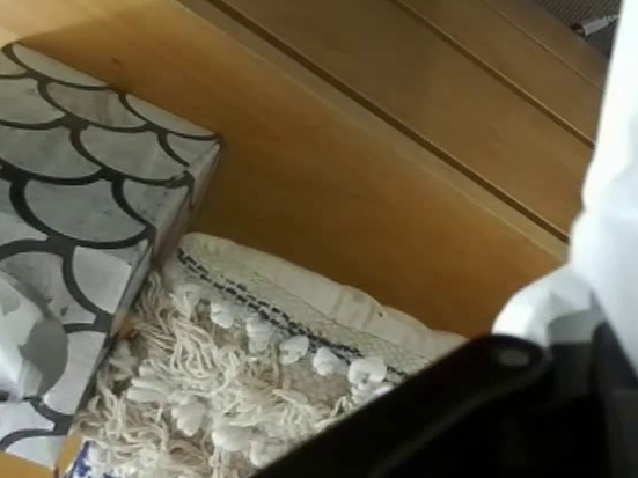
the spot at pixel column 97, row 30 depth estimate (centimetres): 43.1
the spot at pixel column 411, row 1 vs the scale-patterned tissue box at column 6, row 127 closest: scale-patterned tissue box at column 6, row 127
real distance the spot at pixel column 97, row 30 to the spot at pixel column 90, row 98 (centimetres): 3.6
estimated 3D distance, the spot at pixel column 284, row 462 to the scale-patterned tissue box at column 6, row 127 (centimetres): 30.4
